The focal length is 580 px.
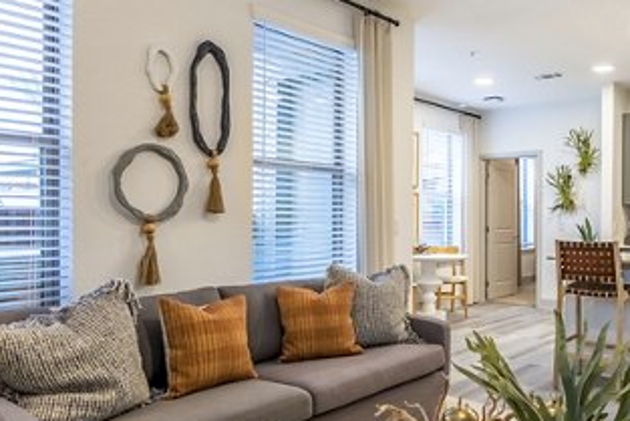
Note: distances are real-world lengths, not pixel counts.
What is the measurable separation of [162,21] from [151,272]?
4.19ft

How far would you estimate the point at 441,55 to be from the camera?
17.9ft

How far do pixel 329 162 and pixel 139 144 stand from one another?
136 cm

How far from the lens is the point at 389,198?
13.8 ft

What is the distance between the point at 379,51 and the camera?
420 centimetres

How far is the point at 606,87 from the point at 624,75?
0.40 m

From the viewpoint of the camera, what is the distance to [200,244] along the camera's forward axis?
3381 millimetres

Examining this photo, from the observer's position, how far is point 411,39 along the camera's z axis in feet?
14.9

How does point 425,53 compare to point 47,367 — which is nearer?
point 47,367

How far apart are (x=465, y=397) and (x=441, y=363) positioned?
70cm

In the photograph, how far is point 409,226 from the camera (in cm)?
450

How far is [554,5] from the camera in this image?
159 inches

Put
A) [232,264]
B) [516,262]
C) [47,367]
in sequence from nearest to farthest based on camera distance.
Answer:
[47,367] → [232,264] → [516,262]

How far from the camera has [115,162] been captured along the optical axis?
305cm

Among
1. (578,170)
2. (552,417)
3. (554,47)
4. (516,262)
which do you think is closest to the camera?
(552,417)

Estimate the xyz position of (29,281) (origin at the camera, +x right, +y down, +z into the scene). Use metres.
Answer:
(-1.22, 0.32, 2.87)

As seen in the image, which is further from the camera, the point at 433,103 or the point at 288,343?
the point at 433,103

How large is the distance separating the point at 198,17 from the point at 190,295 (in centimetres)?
150

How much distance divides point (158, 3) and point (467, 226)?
5.47 meters

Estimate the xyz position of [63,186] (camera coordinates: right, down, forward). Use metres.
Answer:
(-1.10, -0.10, 2.94)

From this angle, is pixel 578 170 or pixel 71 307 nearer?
pixel 71 307

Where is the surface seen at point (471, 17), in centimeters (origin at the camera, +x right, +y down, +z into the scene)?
(121, -148, 441)

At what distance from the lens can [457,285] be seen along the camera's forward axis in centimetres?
692
